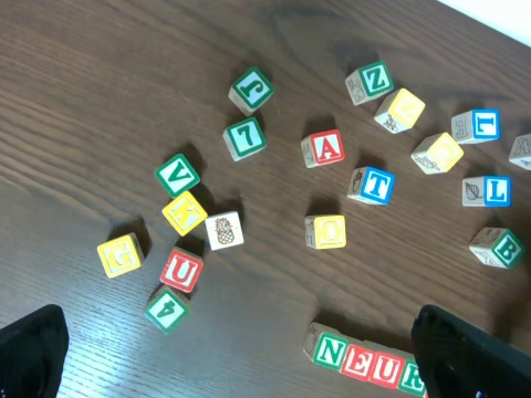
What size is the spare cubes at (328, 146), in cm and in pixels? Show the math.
Real size ≈ 3.8 cm
Edges: (303, 152), (342, 144)
Size in the image = √((342 − 303)² + (152 − 144)²) = 40 px
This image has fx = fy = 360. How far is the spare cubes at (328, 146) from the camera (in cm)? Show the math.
Distance = focal length × real size ÷ size in the image = 360 × 3.8 ÷ 40 = 34.2 cm
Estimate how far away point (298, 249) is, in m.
0.36
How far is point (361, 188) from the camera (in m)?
0.34
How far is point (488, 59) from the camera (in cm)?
39.7
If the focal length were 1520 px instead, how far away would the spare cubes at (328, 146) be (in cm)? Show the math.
Distance = focal length × real size ÷ size in the image = 1520 × 3.8 ÷ 40 = 144.4 cm
